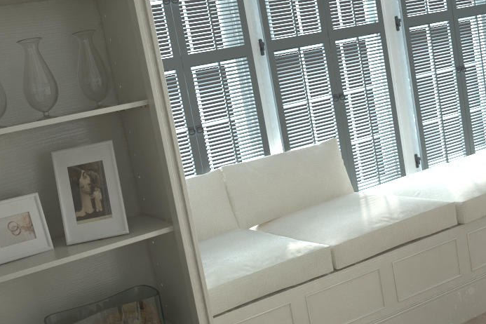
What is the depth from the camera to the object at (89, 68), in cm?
203.6
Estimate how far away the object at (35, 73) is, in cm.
196.2
